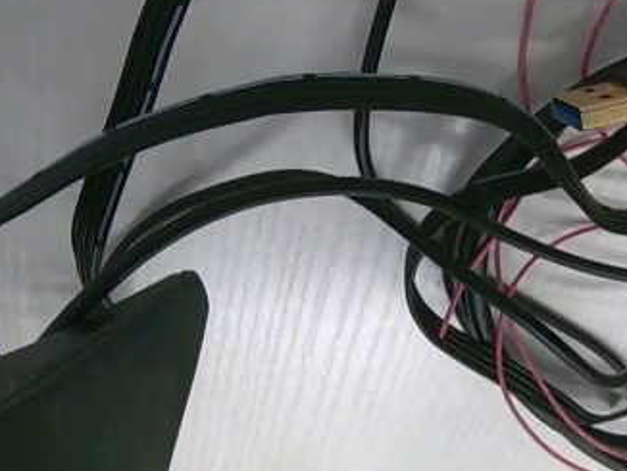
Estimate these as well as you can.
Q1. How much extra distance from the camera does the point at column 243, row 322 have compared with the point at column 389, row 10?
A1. The additional distance from the camera to the point at column 243, row 322, beyond the point at column 389, row 10, is 0.046 m.

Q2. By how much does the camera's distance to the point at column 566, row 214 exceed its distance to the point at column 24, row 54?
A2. The distance from the camera to the point at column 566, row 214 minus the distance to the point at column 24, row 54 comes out to 0.024 m.

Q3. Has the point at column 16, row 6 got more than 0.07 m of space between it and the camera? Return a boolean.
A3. true

